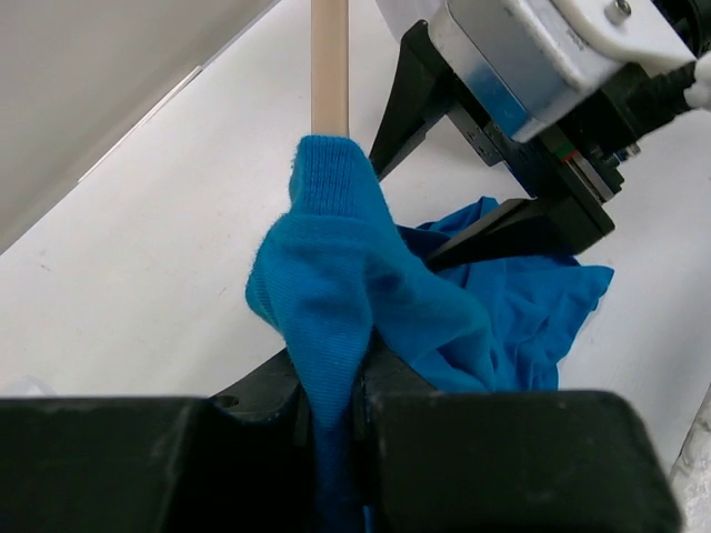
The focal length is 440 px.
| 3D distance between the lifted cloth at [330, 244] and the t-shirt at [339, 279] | 0.7 cm |
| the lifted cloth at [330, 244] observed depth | 9.0 cm |
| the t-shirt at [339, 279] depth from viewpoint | 9.1 cm |
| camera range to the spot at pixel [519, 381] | 37.5 cm |
